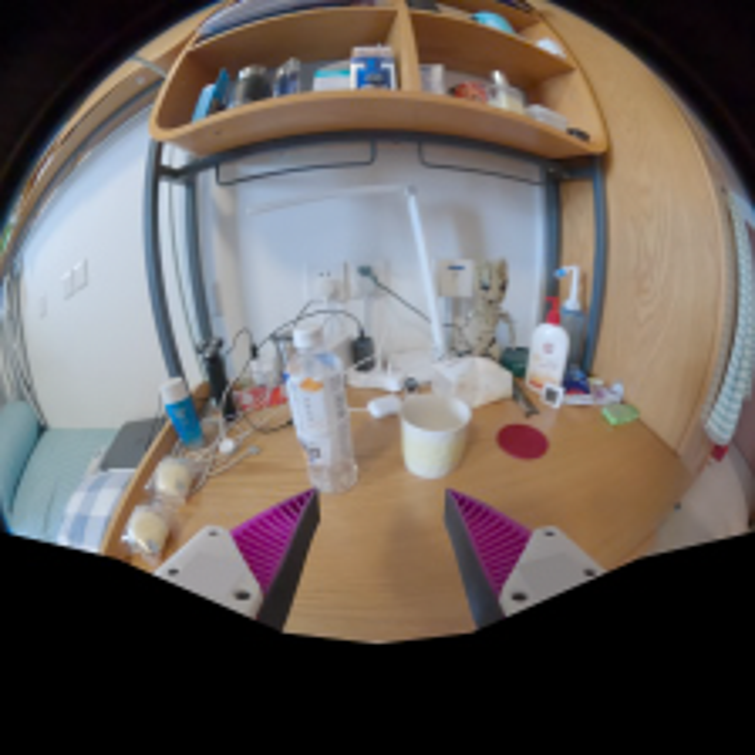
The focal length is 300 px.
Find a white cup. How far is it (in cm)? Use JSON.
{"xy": [433, 436], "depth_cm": 36.3}
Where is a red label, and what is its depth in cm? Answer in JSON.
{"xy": [547, 348], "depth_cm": 54.2}
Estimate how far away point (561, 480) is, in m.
0.362
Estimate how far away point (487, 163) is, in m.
0.531
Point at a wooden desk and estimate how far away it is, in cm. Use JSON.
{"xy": [379, 557], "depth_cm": 29.2}
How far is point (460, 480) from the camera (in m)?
0.395
